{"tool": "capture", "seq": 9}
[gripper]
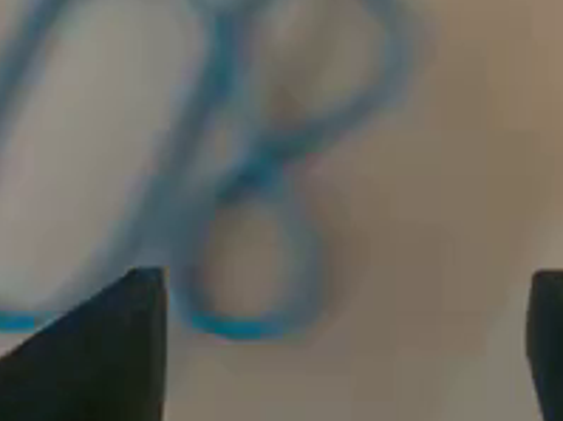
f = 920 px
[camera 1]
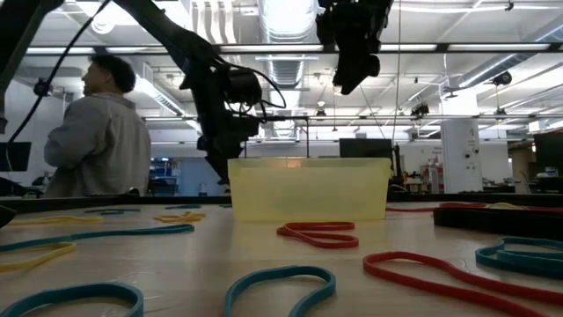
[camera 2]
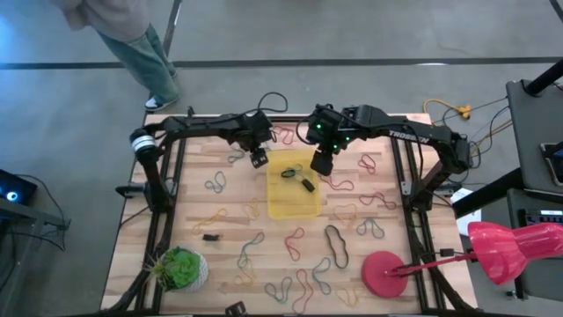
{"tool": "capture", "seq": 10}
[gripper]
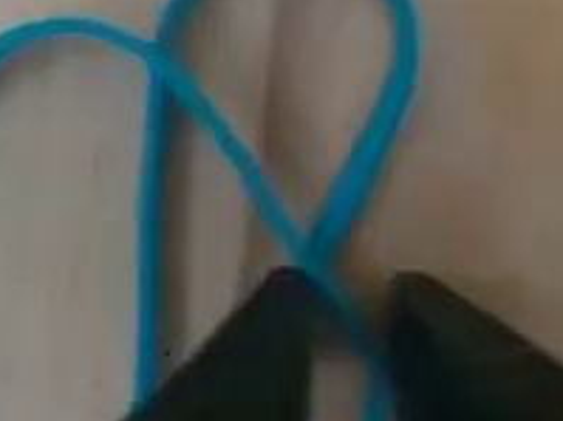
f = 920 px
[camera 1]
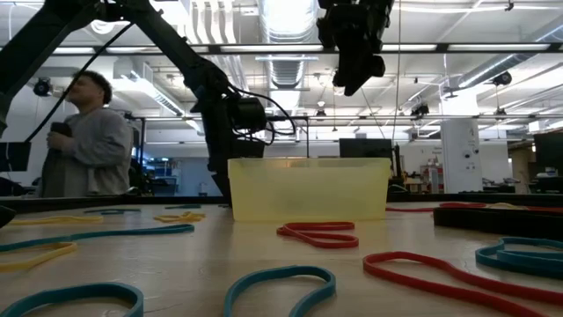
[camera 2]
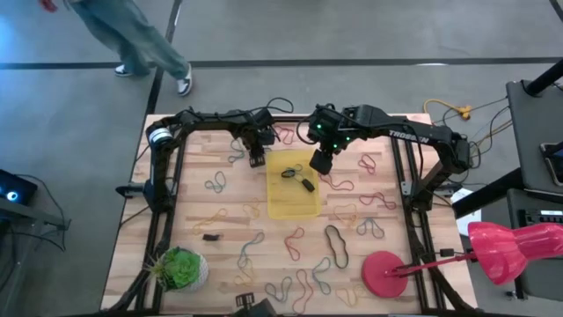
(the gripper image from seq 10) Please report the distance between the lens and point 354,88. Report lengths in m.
0.090
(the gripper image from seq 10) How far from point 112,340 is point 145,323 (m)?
0.004
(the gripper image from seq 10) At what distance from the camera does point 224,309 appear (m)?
0.095
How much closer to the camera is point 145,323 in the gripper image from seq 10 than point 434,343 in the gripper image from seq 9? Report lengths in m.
0.061
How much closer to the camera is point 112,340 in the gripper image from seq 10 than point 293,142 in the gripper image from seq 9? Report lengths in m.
0.059
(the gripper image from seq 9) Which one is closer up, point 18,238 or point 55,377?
point 55,377
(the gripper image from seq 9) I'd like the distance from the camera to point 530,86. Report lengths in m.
0.150
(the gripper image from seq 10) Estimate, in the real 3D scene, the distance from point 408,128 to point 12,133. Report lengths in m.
0.040
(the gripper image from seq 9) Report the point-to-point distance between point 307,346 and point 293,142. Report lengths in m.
0.034
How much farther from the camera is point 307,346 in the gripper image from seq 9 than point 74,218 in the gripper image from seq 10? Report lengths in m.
0.064
